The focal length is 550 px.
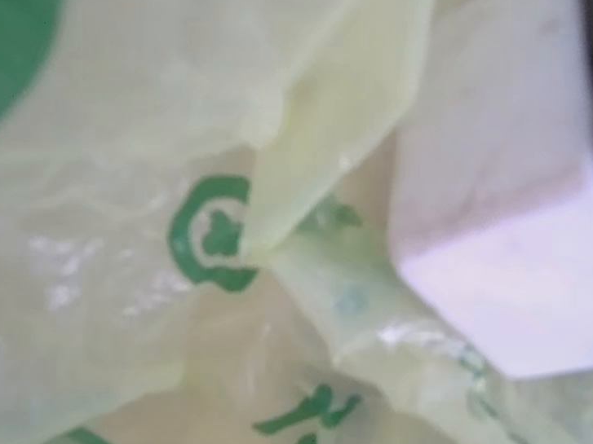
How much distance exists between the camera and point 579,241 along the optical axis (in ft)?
0.15

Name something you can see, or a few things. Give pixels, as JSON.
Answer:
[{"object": "yellow bag", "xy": [126, 58]}]

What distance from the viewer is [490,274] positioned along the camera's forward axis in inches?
2.04

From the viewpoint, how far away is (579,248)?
46 mm

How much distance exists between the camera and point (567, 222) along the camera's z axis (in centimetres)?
4.5
